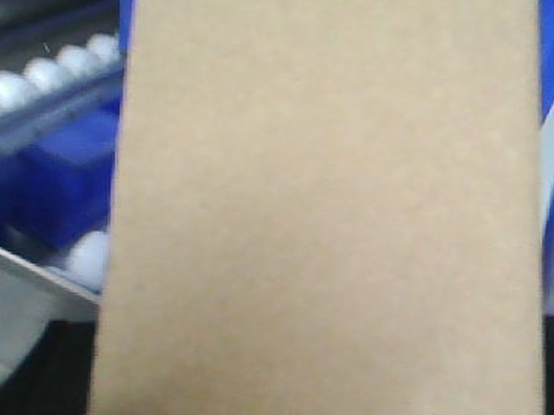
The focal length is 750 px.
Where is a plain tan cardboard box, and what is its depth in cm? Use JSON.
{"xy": [327, 127], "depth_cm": 8.9}
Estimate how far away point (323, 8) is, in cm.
9.2
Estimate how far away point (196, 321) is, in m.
0.087
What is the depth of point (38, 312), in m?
0.350
